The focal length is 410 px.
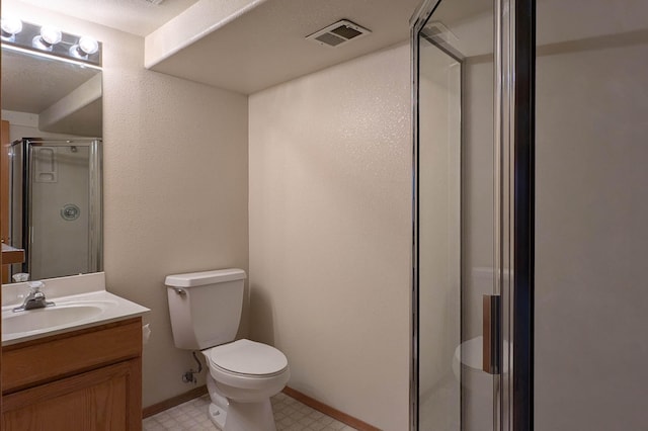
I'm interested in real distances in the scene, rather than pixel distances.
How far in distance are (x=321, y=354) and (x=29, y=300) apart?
152cm

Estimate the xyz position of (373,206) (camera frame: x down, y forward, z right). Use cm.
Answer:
(-5, 219, 26)

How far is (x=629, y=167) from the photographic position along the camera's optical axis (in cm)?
138

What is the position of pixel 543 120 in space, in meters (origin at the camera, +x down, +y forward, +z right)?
(-0.36, 1.53, 0.82)

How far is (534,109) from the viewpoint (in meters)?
0.97

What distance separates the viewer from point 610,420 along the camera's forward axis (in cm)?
143

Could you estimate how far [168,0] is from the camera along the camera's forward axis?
1951mm

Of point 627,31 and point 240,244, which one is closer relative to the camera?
point 627,31

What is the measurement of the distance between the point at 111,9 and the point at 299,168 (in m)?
1.28

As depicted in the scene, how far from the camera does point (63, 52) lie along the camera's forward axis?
205cm

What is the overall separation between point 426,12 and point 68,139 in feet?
5.93

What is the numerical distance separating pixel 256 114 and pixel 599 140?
207 cm

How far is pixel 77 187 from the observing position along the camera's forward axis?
211cm

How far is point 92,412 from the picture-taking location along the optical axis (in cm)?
166

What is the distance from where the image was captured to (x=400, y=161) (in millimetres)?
2062

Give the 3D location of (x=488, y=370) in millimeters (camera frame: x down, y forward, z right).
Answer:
(404, 1058, 428)

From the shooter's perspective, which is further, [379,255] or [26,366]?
[379,255]

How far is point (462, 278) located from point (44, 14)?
2.31 m

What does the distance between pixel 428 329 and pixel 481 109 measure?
844 millimetres

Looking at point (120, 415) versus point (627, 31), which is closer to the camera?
point (627, 31)

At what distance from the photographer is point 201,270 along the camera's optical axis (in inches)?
103

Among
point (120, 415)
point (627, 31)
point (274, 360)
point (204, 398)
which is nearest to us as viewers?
point (627, 31)

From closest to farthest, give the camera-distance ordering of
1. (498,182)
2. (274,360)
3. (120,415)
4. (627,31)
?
(498,182)
(627,31)
(120,415)
(274,360)
